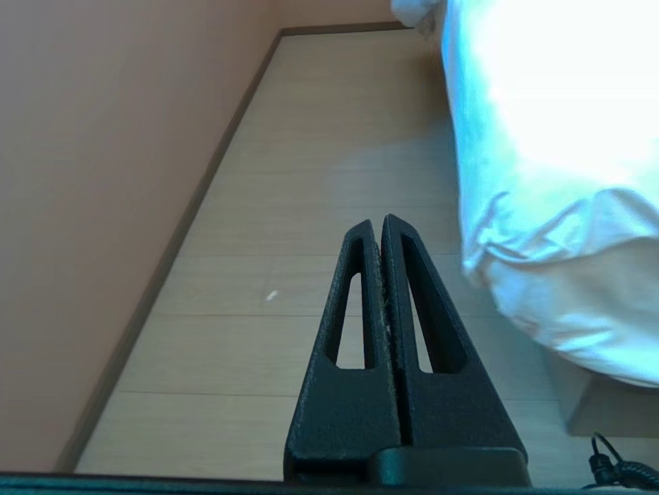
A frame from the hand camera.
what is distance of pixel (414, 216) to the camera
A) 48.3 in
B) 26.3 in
A)
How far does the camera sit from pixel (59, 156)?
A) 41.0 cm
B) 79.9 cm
B)
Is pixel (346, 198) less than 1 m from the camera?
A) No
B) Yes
A)
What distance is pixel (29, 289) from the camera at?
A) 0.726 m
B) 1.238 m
A)
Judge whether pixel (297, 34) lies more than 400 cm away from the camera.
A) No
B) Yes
A)
